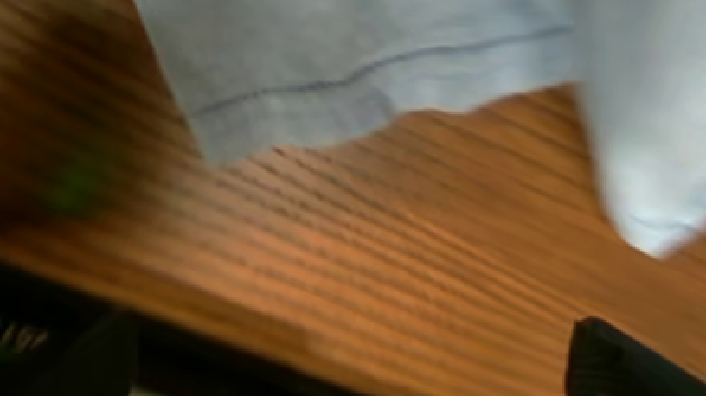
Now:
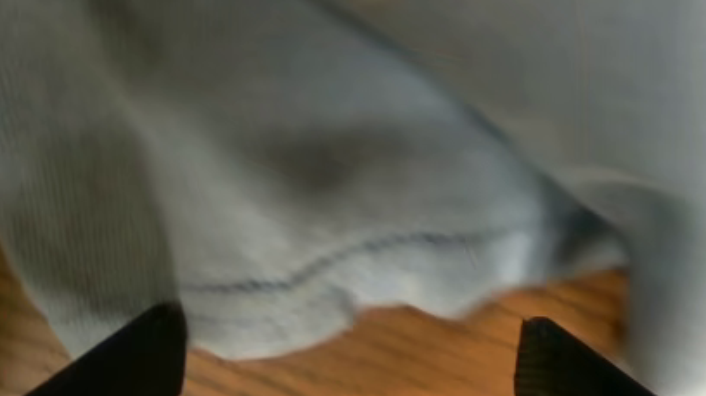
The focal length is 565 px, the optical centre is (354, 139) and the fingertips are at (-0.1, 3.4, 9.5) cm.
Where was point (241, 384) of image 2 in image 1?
[315, 183]
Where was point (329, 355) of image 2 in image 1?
[377, 159]
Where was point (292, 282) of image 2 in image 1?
[348, 81]
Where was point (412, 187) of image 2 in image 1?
[426, 7]
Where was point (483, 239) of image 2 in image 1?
[483, 48]
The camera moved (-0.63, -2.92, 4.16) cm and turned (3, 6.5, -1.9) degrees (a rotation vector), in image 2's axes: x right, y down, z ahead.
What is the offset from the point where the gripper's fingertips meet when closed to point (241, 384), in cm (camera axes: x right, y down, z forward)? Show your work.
In image 1: (315, 183)
Lens distortion: small
Without the rotation = (315, 183) rotated by (-3, -6.5, 1.9) degrees = (247, 211)
Parallax in y = 211 - 384 = -173 px
Pixels from centre = 211 - 139 = 72 px
Depth = (focal length * move down - pixels from centre * move ahead) / parallax = (565 * (-2.92) - 72 * 4.16) / (-173) = (-1649.8 - 299.52) / (-173) = -1949.32 / (-173) = 11.3 cm
Right of the camera = (x - centre x) * depth / focal length = (241 - 354) * 11.3 / 565 = -2.3 cm
Down from the camera = (y - centre y) * depth / focal length = (384 - 139) * 11.3 / 565 = 4.9 cm
From the fingertips = (right, down, depth) - fingertips = (-2.3, 4.9, 11.3) - (-0.1, 3.4, 9.5) = (-2.2, 1.5, 1.8) cm
Between the fingers? no
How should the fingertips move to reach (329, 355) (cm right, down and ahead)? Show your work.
In image 1: (377, 159)
Lens distortion: small
Without the rotation = (377, 159) rotated by (-3, -6.5, 1.9) degrees = (312, 188)
Parallax in y = 188 - 355 = -167 px
Pixels from centre = 188 - 139 = 49 px
Depth = (focal length * move down - pixels from centre * move ahead) / parallax = (565 * (-2.92) - 49 * 4.16) / (-167) = (-1649.8 - 203.84) / (-167) = -1853.64 / (-167) = 11.1 cm
Right of the camera = (x - centre x) * depth / focal length = (329 - 354) * 11.1 / 565 = -0.5 cm
Down from the camera = (y - centre y) * depth / focal length = (355 - 139) * 11.1 / 565 = 4.2 cm
From the fingertips = (right, down, depth) - fingertips = (-0.5, 4.2, 11.1) - (-0.1, 3.4, 9.5) = (-0.4, 0.8, 1.6) cm
Between the fingers? maybe
